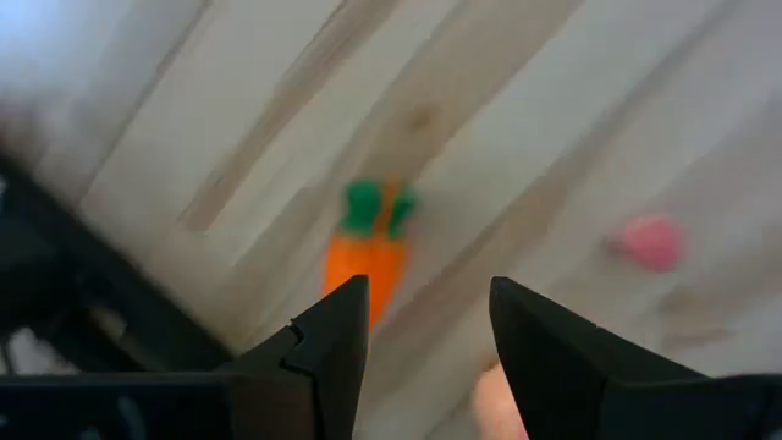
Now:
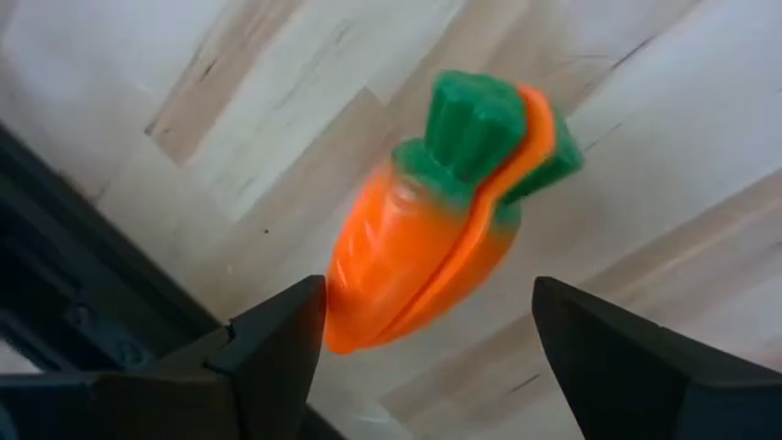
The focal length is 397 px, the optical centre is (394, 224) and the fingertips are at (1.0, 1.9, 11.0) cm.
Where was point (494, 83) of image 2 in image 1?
[372, 185]
